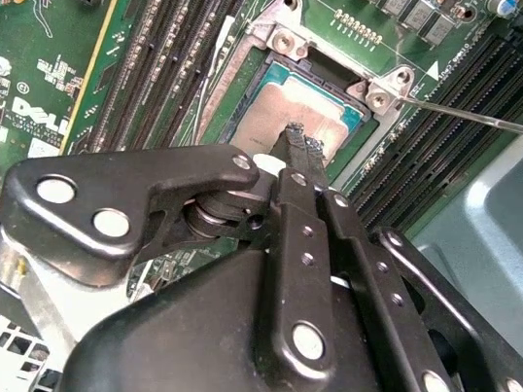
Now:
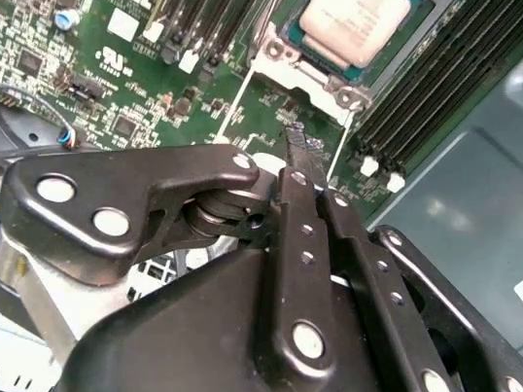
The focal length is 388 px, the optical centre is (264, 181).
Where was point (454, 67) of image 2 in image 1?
[407, 181]
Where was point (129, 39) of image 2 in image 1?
hidden
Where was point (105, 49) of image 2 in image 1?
hidden
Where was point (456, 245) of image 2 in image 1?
hidden
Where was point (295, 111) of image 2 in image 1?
hidden
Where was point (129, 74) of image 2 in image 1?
hidden
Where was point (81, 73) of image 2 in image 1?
hidden
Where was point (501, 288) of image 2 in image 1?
out of view
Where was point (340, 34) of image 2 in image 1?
hidden
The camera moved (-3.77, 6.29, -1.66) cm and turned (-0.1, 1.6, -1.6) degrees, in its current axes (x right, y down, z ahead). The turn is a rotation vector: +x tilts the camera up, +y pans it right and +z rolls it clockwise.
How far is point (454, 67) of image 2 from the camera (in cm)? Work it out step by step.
Same point in image 1: (407, 181)
Lens distortion: small
With the camera's turn undone = (407, 181) rotated by (0.1, -1.6, 1.6) degrees = (395, 184)
Shift in y = 184 - 67 = 117 px
Pixels from centre = 184 - 181 = 3 px
Depth = (focal length * move down - pixels from centre * move ahead) / shift = (388 * 6.29 - 3 * (-1.66)) / 117 = (2440.52 - (-4.98)) / 117 = 2445.5 / 117 = 20.9 cm
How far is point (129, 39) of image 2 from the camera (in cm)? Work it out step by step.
Same point in image 1: hidden, so can't triangulate
Estimated depth ~ 20.0 cm
